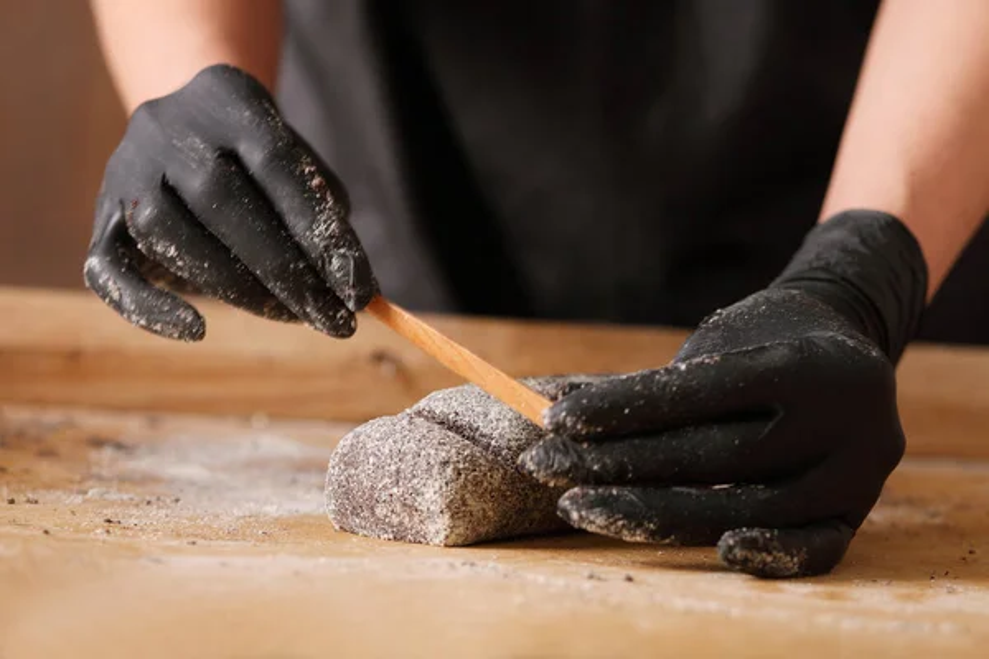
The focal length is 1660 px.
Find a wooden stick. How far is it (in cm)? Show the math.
Position in the image: (460, 359)
Opposite edges: (371, 302), (541, 412)
Apparent size = √((541 − 371)² + (412 − 302)²) = 202 px
True size ≈ 8.7 cm
Depth = focal length × true size ÷ apparent size = 1660 × 8.7 ÷ 202 = 71.5 cm
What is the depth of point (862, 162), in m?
0.84
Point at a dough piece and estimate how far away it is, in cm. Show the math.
Position in the image: (445, 473)
Opposite edges: (327, 493), (587, 381)
Apparent size = √((587 − 327)² + (493 − 381)²) = 283 px
True size ≈ 12.0 cm
Depth = focal length × true size ÷ apparent size = 1660 × 12.0 ÷ 283 = 70.4 cm
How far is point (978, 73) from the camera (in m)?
0.83
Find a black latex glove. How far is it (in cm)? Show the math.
Position in the image: (755, 415)
Opposite edges: (594, 531), (923, 284)
Apparent size = √((923 − 594)² + (531 − 284)²) = 411 px
True size ≈ 16.5 cm
Depth = focal length × true size ÷ apparent size = 1660 × 16.5 ÷ 411 = 66.6 cm
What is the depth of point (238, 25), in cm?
93.4
